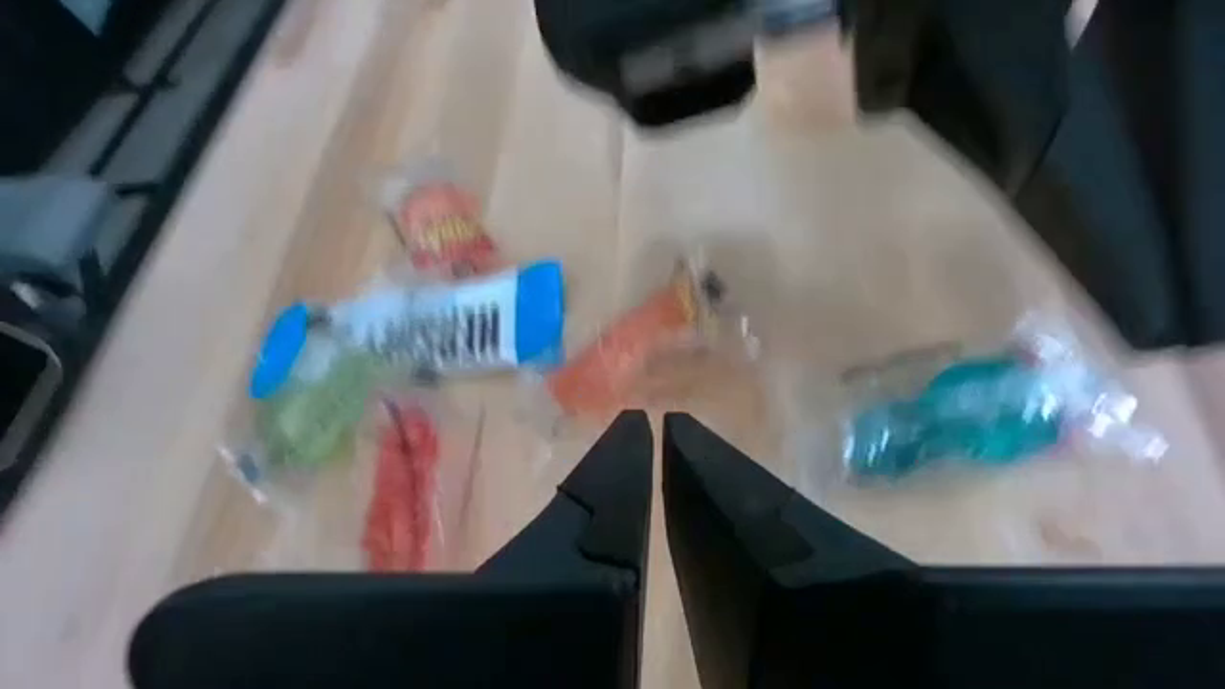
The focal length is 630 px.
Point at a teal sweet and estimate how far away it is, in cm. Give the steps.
Location: (984, 414)
Edge pixels: (851, 426), (1060, 404)
Span in pixels = sqrt((1060 - 851)^2 + (426 - 404)^2) = 210 px
True span: about 4.5 cm
Depth = focal length * true span / span in pixels = 630 * 4.5 / 210 = 13.5 cm
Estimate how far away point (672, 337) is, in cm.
15.4
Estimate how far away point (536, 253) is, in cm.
19.6
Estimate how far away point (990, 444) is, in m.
0.14
